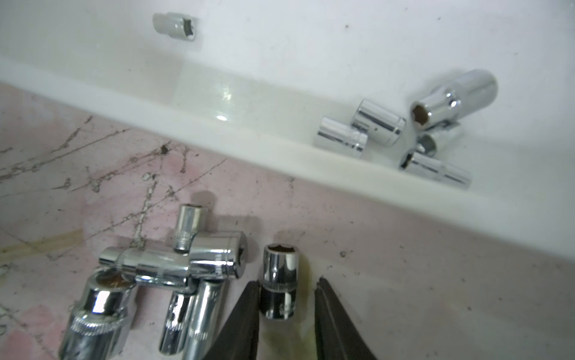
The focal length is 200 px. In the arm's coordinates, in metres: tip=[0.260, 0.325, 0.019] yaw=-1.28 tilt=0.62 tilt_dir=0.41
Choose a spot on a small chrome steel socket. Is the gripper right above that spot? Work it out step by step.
Small chrome steel socket: at (279, 268)
Where the gripper would land: (285, 292)
Gap right in the image: about -0.002 m
Gap up in the image: about 0.011 m
Image right, in the arm's axes = (cos(yaw), sin(yaw)) = (cos(-1.28), sin(-1.28)) = (0.287, -0.958)
Image up, in the arm's axes = (-sin(yaw), cos(yaw)) = (0.958, 0.287)
Move = gap right * image right + gap up * image up = -0.002 * (0.287, -0.958) + 0.011 * (0.958, 0.287) = (0.010, 0.005) m
Target = tip + move = (0.260, 0.325) + (0.010, 0.005) = (0.270, 0.330) m
Distance to move = sqrt(0.010^2 + 0.005^2) = 0.011 m
Lined up (within 0.02 m)? 0.011 < 0.02, so yes
